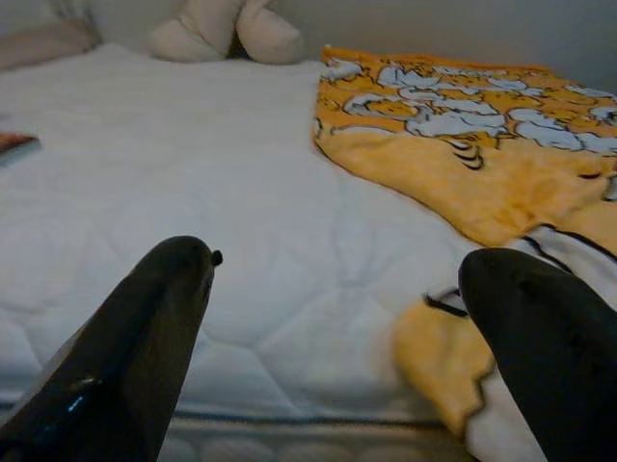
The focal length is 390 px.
Say which is nearer to the lens: the surface at x=284, y=328 or the surface at x=298, y=119. Use a full sentence.
Answer:
Of the surface at x=284, y=328 and the surface at x=298, y=119, nearest the camera position is the surface at x=284, y=328.
The surface at x=101, y=166 is how far from the camera? No need to be exact. Use a full sentence.
Answer:
In this image, the depth of the surface at x=101, y=166 is roughly 49 cm.
How far does the surface at x=79, y=168 lie from the point of view of this shot? No need to be exact. Use a full sentence.
Answer:
The range from the camera to the surface at x=79, y=168 is 48 cm.
How far away from the viewer does the surface at x=30, y=372 sit? No need to be exact. Use a full sentence.
Answer:
Measured from the camera, the surface at x=30, y=372 is 30 cm away.
Estimate depth: the surface at x=386, y=306. No need to be exact. Use a full sentence.
Answer:
From where the picture was taken, the surface at x=386, y=306 is about 33 cm away.
What depth does the camera see the surface at x=335, y=167 at? No need to be exact. Use a full sentence.
Answer:
The camera is separated from the surface at x=335, y=167 by 53 cm.
In the actual world, the surface at x=386, y=306 is how far from the surface at x=30, y=372? No need to be exact. Use a full sentence.
Answer:
From the surface at x=386, y=306 to the surface at x=30, y=372 it is 29 cm.
